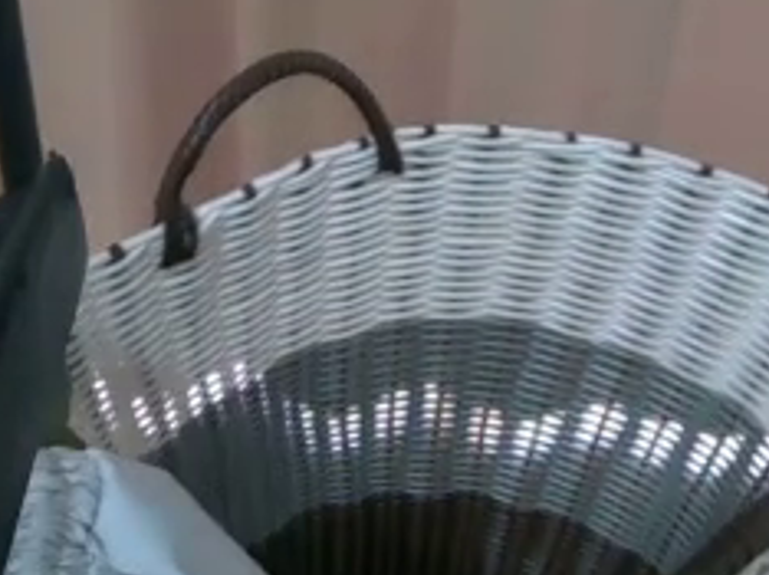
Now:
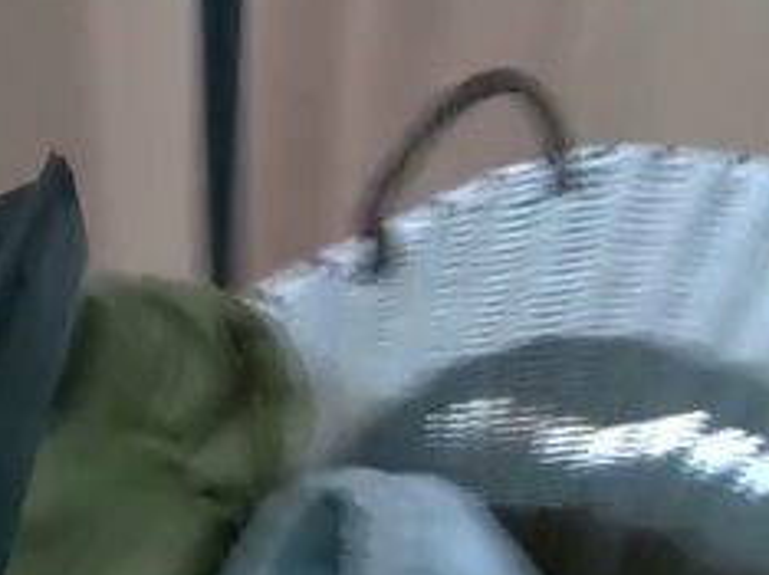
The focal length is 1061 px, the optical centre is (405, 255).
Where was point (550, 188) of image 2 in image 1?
[374, 171]
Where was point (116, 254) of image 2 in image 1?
hidden
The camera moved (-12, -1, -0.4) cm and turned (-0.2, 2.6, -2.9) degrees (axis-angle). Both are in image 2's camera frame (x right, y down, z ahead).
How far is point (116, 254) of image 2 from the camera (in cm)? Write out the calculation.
Match in image 1: hidden, so can't triangulate
Depth ≈ 90.5 cm
